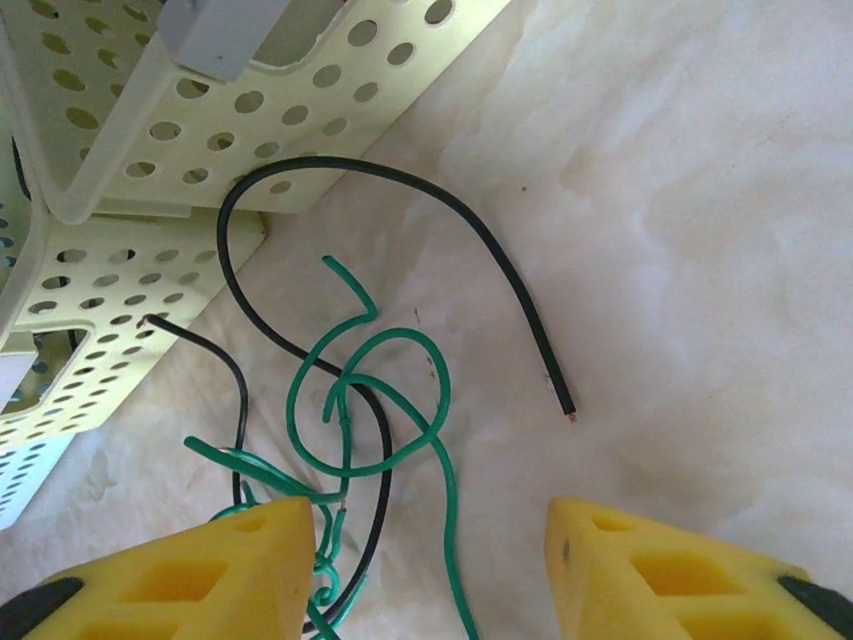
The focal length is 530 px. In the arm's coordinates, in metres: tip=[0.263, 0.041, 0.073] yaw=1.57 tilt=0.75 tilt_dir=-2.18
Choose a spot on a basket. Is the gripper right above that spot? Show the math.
Basket: pixel (128, 132)
Where the gripper would land: (568, 443)
Gap right in the image ≈ -0.061 m
Gap up in the image ≈ 0.075 m
Image right, in the arm's axes = (cos(yaw), sin(yaw)) = (cos(1.57), sin(1.57)) = (0.001, 1.000)
Image up, in the arm's axes = (-sin(yaw), cos(yaw)) = (-1.000, 0.001)
Move = gap right * image right + gap up * image up = -0.061 * (0.001, 1.000) + 0.075 * (-1.000, 0.001) = (-0.075, -0.061) m
Goal = tip + move = (0.263, 0.041) + (-0.075, -0.061) = (0.188, -0.020) m
Length of the move = sqrt((-0.075)^2 + (-0.061)^2) = 0.097 m
Lined up (within 0.02 m)? 0.097 >= 0.02, so no
